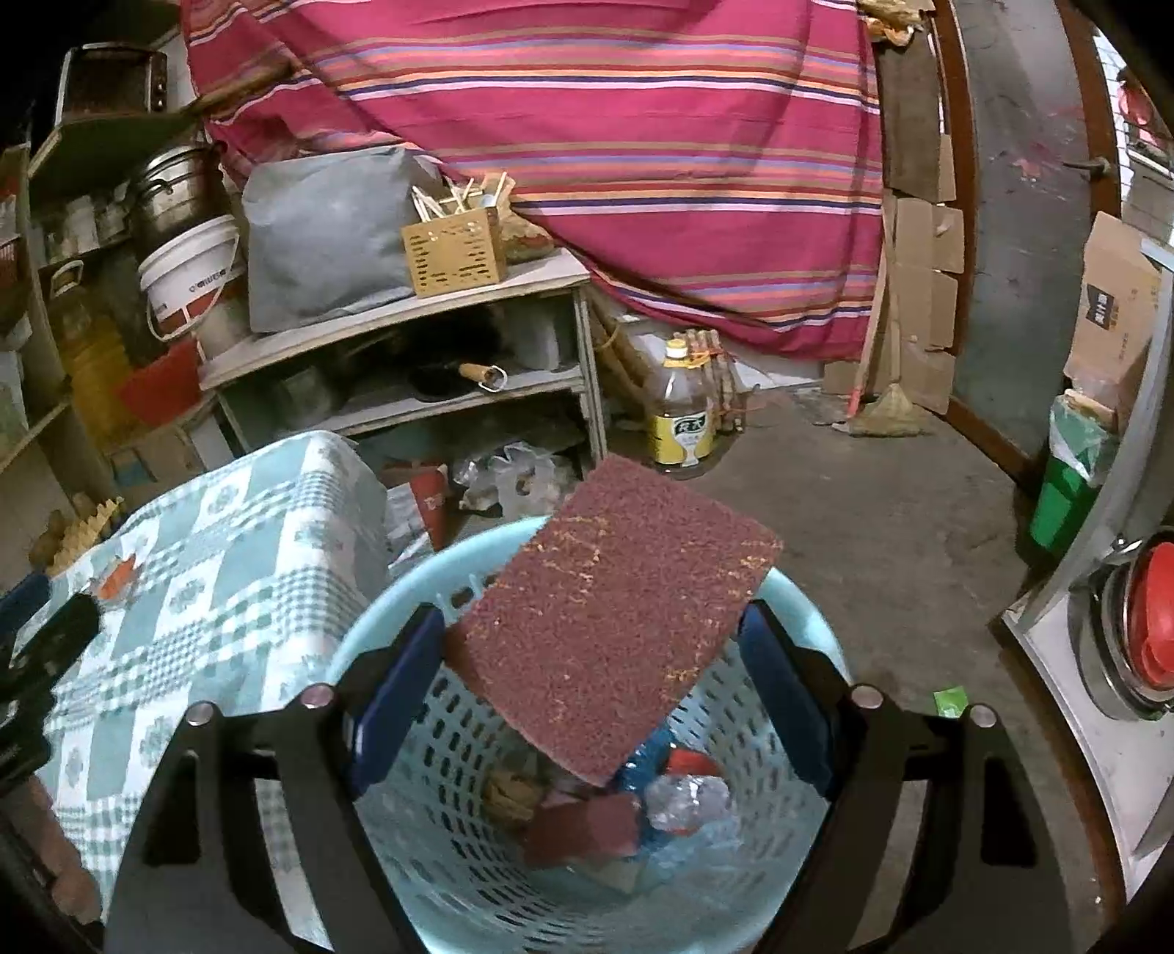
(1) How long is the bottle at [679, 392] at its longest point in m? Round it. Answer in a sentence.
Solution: Taking its longest dimension, the bottle at [679, 392] measures about 0.31 meters.
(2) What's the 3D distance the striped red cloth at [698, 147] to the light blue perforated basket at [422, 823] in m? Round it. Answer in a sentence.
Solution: Going straight from the striped red cloth at [698, 147] to the light blue perforated basket at [422, 823] covers 1.23 meters.
